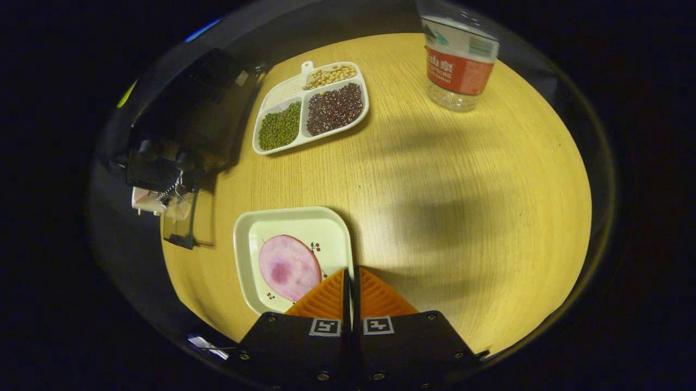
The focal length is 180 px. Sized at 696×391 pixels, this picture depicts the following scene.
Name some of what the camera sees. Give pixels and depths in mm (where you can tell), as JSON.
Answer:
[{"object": "white square plate", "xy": [293, 221], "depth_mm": 166}, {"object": "red label", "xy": [459, 54]}]

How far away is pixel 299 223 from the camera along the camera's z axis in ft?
0.535

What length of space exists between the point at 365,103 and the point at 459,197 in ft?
0.426

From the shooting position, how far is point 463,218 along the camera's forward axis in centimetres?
11.9

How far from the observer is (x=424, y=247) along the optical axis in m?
0.126

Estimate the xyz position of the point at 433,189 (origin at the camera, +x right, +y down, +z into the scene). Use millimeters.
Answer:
(70, -10, 131)

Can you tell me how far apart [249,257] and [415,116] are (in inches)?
10.23

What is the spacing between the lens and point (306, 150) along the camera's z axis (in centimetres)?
17.8

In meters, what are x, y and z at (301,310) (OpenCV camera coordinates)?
(-0.027, 0.074, 0.079)

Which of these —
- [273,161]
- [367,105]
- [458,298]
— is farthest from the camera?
[273,161]

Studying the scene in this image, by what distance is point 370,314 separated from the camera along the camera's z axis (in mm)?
77

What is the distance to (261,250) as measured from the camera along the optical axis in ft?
0.567

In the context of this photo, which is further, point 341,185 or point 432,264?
point 341,185

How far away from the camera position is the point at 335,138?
16.9 cm

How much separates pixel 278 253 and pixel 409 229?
13.0 cm

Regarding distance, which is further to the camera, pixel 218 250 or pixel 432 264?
pixel 218 250

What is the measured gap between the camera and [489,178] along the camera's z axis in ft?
0.379

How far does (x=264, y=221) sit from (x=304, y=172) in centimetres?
7.8
